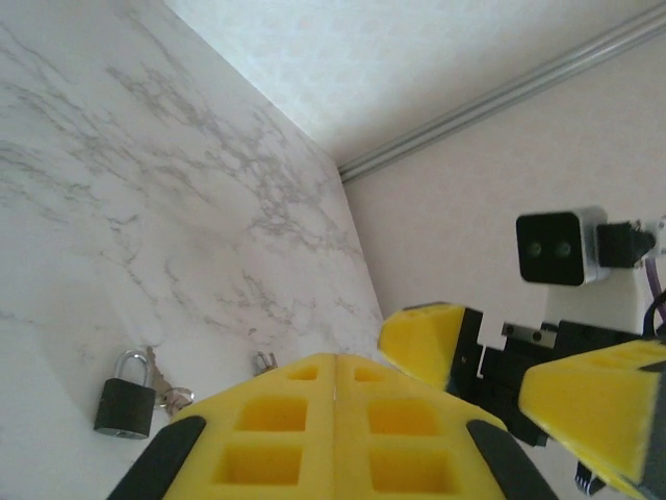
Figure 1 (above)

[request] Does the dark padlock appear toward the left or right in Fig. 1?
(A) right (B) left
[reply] B
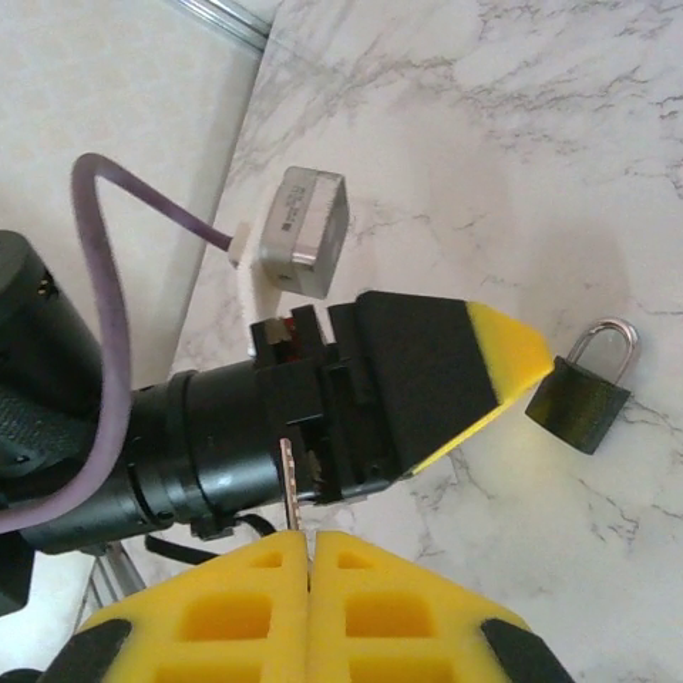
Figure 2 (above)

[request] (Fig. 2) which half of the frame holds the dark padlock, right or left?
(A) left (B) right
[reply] B
